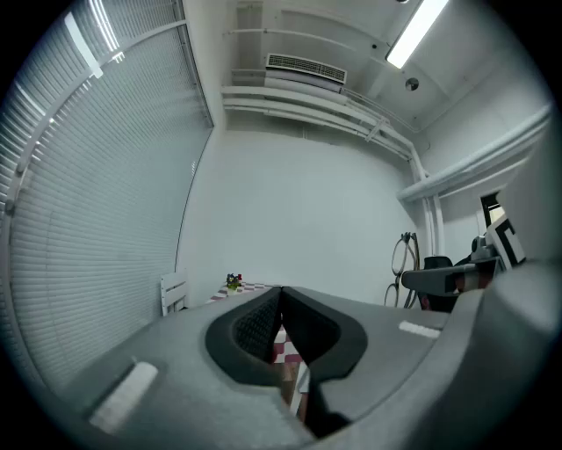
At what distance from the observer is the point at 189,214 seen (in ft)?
3.436

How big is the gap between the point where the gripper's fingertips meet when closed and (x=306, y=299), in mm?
28

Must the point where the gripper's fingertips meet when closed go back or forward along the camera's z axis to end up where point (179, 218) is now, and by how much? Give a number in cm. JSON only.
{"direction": "forward", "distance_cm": 83.0}

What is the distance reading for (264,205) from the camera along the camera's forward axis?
1374 mm

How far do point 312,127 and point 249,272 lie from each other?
6.907 feet

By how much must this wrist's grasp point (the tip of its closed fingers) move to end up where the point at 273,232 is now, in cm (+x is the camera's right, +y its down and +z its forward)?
(-7.6, 3.3, 122.3)

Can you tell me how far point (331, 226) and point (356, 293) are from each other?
2.788 ft

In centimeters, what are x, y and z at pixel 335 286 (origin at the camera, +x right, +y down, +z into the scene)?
(60.5, 67.7, 130.8)

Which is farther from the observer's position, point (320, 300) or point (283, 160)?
point (283, 160)

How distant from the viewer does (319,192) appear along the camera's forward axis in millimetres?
1479

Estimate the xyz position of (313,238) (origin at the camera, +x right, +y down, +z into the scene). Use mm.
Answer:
(356, 155, 1373)

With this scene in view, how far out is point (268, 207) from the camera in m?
1.373

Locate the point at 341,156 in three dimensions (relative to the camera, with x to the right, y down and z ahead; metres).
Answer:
(0.844, -0.945, 1.632)

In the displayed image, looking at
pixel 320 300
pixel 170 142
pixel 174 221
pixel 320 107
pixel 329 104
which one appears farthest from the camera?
pixel 320 107

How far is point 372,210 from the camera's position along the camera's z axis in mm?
1539

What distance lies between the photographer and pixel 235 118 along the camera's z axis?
1.559 metres

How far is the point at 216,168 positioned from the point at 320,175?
4.036 ft

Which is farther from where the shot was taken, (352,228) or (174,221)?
(352,228)

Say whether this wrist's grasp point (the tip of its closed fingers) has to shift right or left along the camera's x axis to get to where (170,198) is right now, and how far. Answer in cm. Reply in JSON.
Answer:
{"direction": "left", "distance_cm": 80.9}

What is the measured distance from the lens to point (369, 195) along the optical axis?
1574 mm

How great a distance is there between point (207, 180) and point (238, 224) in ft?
1.984

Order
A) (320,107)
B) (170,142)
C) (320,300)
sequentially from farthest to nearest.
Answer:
(320,107) > (170,142) > (320,300)

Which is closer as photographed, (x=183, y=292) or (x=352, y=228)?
(x=183, y=292)

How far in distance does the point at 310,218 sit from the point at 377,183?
4.030 feet

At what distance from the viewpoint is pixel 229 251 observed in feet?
4.096

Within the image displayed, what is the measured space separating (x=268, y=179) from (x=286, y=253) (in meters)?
0.824

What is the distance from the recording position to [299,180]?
1.476m
